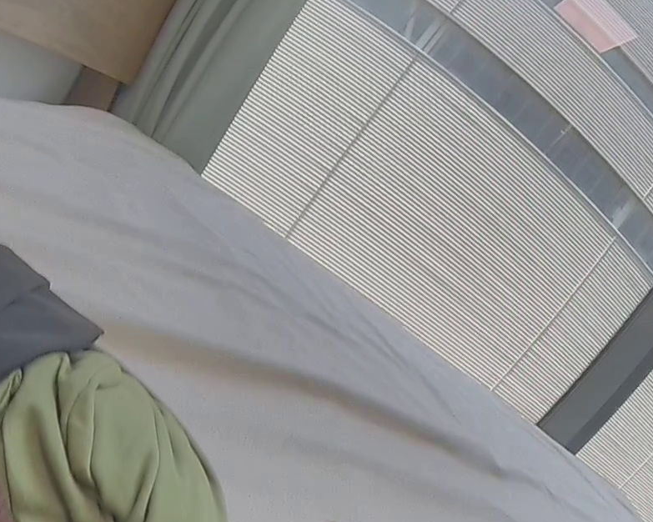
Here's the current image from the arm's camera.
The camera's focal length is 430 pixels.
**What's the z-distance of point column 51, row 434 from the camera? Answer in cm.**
12.5 cm

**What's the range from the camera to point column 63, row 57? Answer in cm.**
78.1 cm

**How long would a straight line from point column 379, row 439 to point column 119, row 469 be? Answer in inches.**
11.4 in

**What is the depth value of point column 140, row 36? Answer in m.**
0.907 m

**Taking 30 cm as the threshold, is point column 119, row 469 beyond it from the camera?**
no

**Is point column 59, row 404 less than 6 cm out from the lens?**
no

